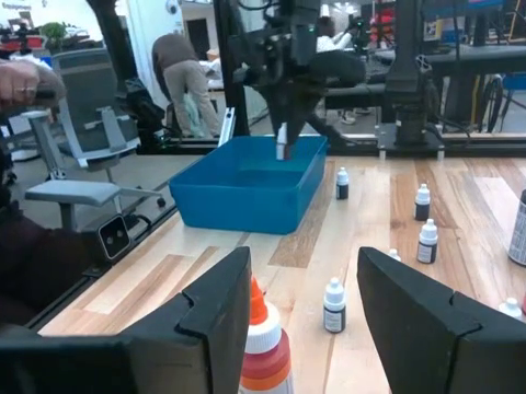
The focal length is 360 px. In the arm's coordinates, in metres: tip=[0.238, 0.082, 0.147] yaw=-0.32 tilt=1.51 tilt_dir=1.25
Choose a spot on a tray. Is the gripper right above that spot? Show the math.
Tray: at (248, 200)
Going straight down, the gripper lands: below the picture
Gap right in the picture ≈ -0.042 m
Gap up in the picture ≈ 0.324 m
Picture right, in the arm's axes = (cos(yaw), sin(yaw)) = (cos(-0.32), sin(-0.32)) = (0.949, -0.315)
Picture up, in the arm's axes = (-sin(yaw), cos(yaw)) = (0.315, 0.949)
Move = gap right × picture right + gap up × picture up = -0.042 × (0.949, -0.315) + 0.324 × (0.315, 0.949) = (0.062, 0.321) m
New position = tip + move = (0.238, 0.082) + (0.062, 0.321) = (0.300, 0.403) m
Distance to move = √(0.062² + 0.321²) = 0.327 m
Lined up (within 0.02 m)? 0.327 ≥ 0.02, so no
